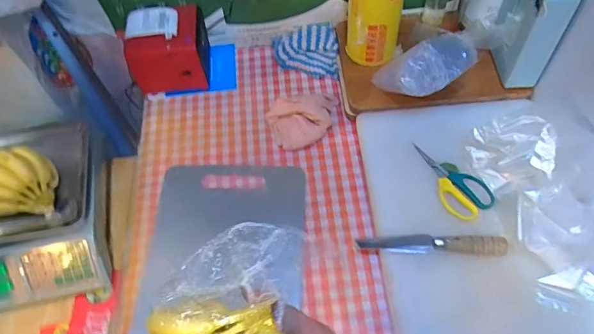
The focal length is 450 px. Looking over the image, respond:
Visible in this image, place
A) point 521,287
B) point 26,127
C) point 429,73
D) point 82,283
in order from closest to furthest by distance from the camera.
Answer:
point 521,287, point 429,73, point 82,283, point 26,127

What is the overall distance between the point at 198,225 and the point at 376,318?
30.6 centimetres

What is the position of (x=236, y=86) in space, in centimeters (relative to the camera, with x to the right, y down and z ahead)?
(-11.7, -15.7, 87.9)

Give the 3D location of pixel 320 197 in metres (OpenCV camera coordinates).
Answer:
(0.038, 0.049, 0.736)

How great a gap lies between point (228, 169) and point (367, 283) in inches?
11.64

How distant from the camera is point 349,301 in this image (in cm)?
64.4

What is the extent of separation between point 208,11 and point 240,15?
0.197ft

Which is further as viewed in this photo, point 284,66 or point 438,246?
point 284,66

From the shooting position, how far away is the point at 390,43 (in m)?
0.809

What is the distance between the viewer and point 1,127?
90.9 cm

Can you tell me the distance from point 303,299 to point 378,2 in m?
0.479

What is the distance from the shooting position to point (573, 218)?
67.7 cm

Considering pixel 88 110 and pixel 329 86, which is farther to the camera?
pixel 88 110

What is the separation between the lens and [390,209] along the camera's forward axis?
757mm

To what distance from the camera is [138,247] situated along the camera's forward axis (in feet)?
2.305

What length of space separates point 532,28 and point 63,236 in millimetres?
854

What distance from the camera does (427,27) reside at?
0.881 metres

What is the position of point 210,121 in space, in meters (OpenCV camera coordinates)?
(-0.159, -0.084, 0.835)

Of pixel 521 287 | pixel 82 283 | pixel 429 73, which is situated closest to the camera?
pixel 521 287

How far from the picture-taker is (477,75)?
852 mm

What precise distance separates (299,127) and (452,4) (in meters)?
0.389

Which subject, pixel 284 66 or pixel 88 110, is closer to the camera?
pixel 284 66

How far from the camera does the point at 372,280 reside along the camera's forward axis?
0.657 m
